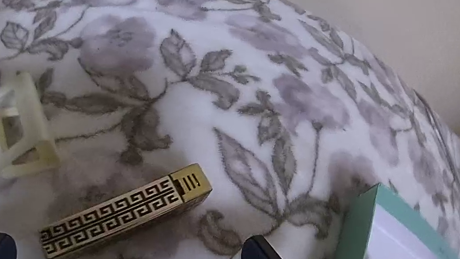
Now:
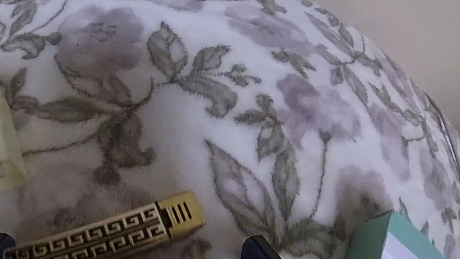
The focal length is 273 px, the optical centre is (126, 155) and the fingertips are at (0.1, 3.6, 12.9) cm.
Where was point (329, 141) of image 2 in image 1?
[321, 130]
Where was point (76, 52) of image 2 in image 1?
[97, 55]
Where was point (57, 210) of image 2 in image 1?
[88, 188]
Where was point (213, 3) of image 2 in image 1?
[216, 13]
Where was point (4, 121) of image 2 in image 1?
[40, 107]
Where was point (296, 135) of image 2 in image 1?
[291, 124]
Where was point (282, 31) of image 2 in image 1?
[277, 36]
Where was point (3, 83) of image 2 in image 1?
[31, 81]
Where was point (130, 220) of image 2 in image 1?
[149, 191]
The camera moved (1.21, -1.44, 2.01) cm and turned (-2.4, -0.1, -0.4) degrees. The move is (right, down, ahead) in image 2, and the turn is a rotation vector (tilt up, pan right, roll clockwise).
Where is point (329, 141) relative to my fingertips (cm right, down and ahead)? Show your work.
Match in image 1: (321, 130)
Lens distortion: too large to triangulate
Depth ≈ 13.1 cm
Right of the camera ≈ 12.2 cm
Down from the camera ≈ -0.9 cm
Offset = (right, down, depth) - fingertips = (12.2, -0.9, 13.1) - (0.1, 3.6, 12.9) = (12.1, -4.5, 0.2) cm
Between the fingers? no
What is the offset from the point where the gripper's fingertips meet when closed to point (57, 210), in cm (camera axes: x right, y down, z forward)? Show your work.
Match in image 1: (88, 188)
Lens distortion: small
With the camera's turn undone = (88, 188) rotated by (2.4, 0.1, 0.4) degrees = (88, 176)
Shift in y = 176 - 210 = -34 px
Pixels from centre = 176 - 155 = 21 px
Depth = (focal length * move down - pixels from centre * move ahead) / shift = (273 * (-1.44) - 21 * 2.01) / (-34) = (-393.12 - 42.21) / (-34) = -435.33 / (-34) = 12.8 cm
Right of the camera ≈ -3.4 cm
Down from the camera ≈ 2.7 cm
Offset = (right, down, depth) - fingertips = (-3.4, 2.7, 12.8) - (0.1, 3.6, 12.9) = (-3.5, -0.9, -0.1) cm
Between the fingers? maybe
